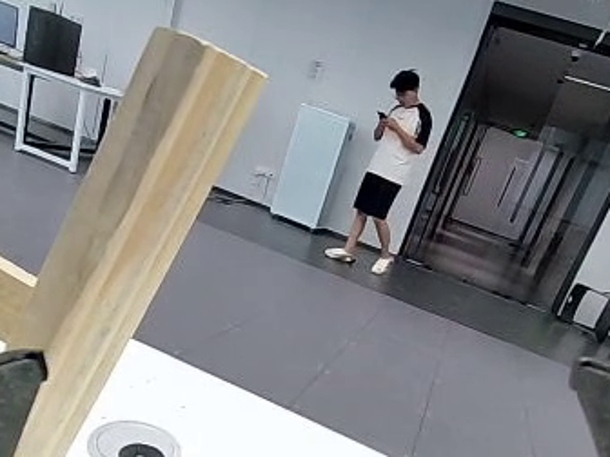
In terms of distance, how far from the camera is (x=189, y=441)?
361mm

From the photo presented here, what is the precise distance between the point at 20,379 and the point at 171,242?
0.363 feet

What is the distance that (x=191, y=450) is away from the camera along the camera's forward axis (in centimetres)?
35.2

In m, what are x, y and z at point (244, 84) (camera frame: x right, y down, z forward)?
(-0.019, -0.043, 0.181)

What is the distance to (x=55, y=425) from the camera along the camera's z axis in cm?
19.1

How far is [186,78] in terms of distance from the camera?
16.3 cm

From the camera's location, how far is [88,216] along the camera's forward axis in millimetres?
174

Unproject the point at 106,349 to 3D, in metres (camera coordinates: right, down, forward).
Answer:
(-0.071, 0.043, 0.194)

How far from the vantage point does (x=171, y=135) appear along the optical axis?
0.166 metres

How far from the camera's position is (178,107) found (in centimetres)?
16.4

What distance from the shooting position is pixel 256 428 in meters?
0.403

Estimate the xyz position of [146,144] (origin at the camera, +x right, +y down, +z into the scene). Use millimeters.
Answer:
(-46, -23, 167)

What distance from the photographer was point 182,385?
1.430 feet

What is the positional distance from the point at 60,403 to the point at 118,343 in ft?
0.093

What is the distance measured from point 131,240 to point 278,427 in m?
0.286
